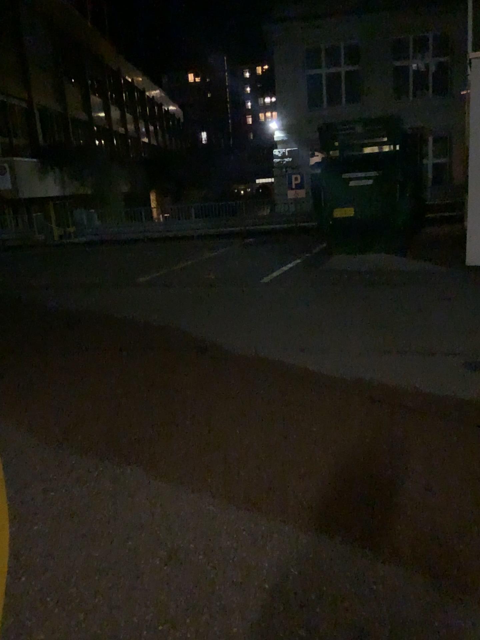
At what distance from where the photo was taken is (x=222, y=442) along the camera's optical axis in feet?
10.9

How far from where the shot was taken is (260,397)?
4.03 meters

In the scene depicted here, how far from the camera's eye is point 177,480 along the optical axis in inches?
114

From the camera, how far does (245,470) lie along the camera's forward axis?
296 cm

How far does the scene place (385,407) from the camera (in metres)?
3.74

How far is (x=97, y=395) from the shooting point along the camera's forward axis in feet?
14.0

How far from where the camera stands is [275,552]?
2.26 metres

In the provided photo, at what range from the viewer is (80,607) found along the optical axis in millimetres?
2004

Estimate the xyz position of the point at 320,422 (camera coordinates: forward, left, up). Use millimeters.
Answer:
(3547, -539, -728)

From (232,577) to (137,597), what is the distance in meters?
0.37

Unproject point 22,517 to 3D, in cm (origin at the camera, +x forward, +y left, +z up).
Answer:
(261, 106, -100)

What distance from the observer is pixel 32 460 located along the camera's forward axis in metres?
3.21

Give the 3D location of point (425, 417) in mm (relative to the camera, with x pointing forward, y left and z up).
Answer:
(3521, -1228, -690)

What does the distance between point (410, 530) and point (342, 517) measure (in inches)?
11.7

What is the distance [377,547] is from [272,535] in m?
0.45

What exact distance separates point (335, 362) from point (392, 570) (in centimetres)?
274

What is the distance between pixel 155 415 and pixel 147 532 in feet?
4.55
